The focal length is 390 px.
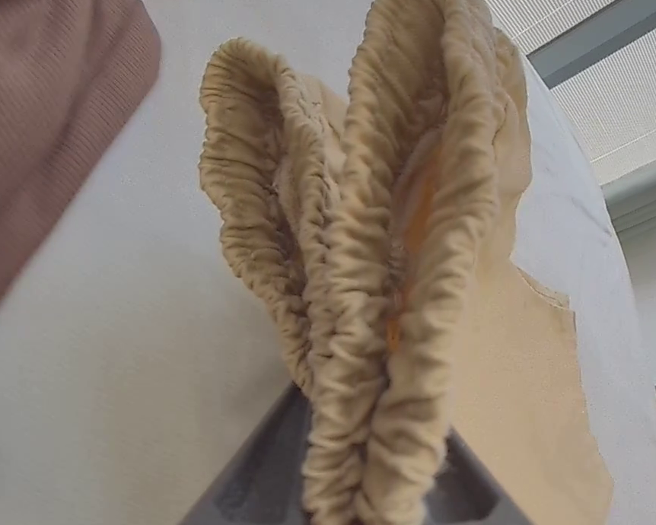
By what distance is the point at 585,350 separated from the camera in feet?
1.50

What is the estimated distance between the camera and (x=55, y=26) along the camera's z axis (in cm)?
10.6

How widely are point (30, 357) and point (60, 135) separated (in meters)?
0.07

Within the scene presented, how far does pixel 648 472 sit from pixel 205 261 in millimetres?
847

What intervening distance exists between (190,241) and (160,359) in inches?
1.90

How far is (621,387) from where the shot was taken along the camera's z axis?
1.819 feet

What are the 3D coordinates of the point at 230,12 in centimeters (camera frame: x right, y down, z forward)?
(-6.2, -14.8, 20.4)

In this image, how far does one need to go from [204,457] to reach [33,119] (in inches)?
5.15

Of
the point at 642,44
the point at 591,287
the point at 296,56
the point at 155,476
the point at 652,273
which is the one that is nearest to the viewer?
the point at 155,476

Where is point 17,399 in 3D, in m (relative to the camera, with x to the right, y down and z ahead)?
(-0.095, 0.047, 0.105)

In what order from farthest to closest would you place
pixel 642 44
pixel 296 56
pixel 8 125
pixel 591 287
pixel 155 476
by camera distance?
pixel 642 44
pixel 591 287
pixel 296 56
pixel 155 476
pixel 8 125

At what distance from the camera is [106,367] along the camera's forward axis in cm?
12.6

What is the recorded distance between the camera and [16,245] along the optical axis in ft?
0.36

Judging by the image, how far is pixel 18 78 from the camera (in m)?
0.10

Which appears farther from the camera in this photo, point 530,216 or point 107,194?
point 530,216

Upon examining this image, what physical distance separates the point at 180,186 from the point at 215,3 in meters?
0.12

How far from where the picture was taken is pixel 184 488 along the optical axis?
13.2 cm

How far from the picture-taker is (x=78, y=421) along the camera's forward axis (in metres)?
0.12

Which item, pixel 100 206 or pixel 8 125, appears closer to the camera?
pixel 8 125

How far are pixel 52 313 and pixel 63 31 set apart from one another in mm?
98

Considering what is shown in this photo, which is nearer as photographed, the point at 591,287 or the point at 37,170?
the point at 37,170

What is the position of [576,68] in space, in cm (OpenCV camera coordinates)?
(88.1, -64.4, 111.2)

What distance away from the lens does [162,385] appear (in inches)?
5.43
